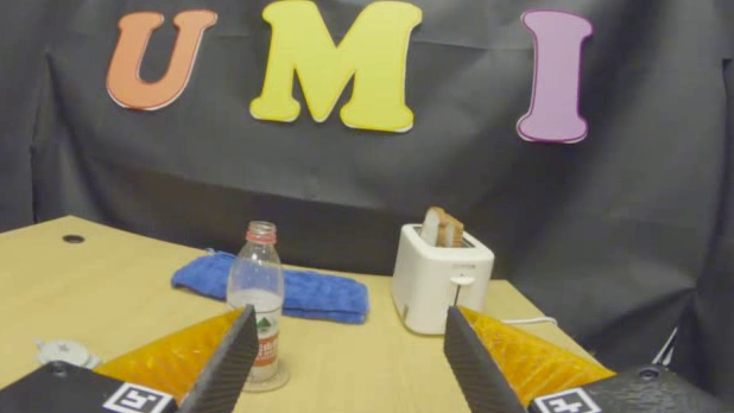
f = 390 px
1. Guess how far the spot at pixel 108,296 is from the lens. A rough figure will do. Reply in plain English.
510 millimeters from the camera.
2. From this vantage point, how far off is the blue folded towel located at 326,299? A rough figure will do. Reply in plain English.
The blue folded towel located at 326,299 sits about 619 millimeters away.
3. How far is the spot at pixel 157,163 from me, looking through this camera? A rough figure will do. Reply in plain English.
About 843 millimeters from the camera.
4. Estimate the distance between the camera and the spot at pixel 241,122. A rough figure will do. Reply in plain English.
Its depth is about 788 millimeters.
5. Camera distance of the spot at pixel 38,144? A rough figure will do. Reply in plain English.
It's roughly 895 millimeters from the lens.
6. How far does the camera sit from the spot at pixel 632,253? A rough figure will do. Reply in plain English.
640 millimeters or so.
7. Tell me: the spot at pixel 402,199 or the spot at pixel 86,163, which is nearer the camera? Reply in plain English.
The spot at pixel 402,199, by the look of it.
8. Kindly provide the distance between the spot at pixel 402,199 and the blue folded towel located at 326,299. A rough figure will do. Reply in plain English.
The distance is about 267 millimeters.
